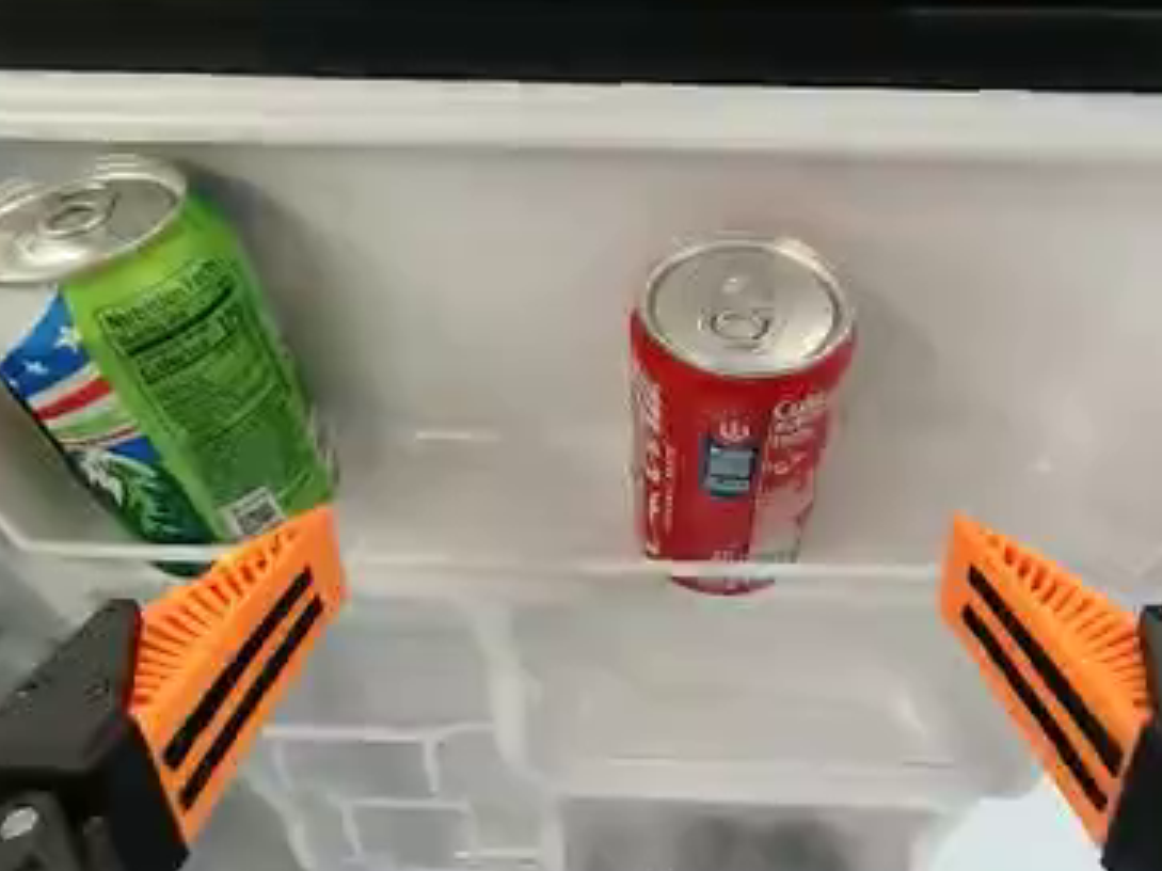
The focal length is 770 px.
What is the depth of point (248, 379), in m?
0.210
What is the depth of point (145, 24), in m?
0.180
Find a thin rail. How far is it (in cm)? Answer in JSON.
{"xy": [484, 568], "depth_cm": 22.5}
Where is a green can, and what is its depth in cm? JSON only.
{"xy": [177, 366], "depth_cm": 19.0}
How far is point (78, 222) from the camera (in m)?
0.184
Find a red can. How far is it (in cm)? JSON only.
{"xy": [741, 408], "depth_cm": 18.0}
